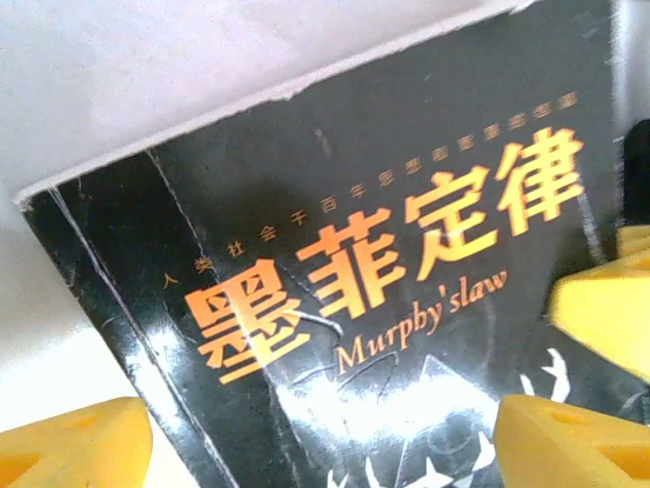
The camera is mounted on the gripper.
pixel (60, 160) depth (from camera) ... 9.7 cm
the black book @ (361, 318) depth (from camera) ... 12.6 cm
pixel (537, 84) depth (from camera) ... 12.1 cm
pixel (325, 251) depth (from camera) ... 11.8 cm
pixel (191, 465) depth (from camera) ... 11.8 cm
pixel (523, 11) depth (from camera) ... 11.5 cm
